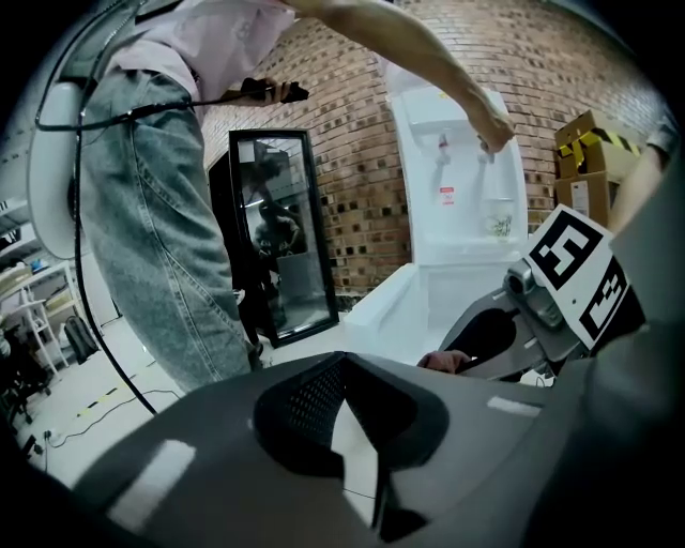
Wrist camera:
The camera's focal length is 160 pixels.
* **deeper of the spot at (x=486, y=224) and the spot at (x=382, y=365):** The spot at (x=486, y=224)
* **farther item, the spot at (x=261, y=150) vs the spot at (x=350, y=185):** The spot at (x=350, y=185)
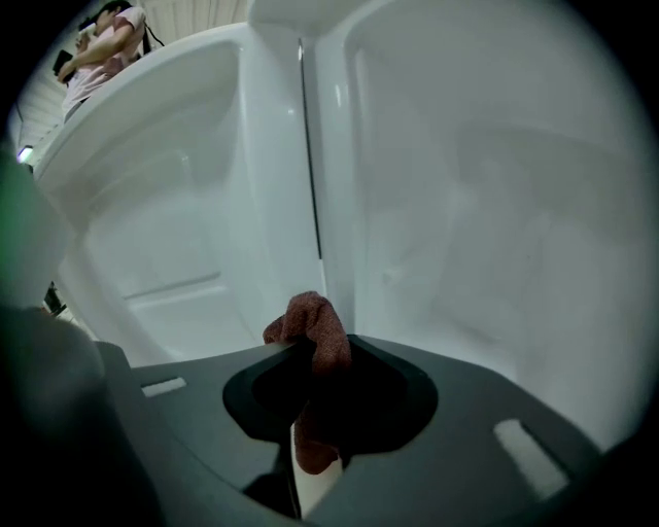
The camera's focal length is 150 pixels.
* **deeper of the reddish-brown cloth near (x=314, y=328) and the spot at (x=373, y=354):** The reddish-brown cloth near (x=314, y=328)
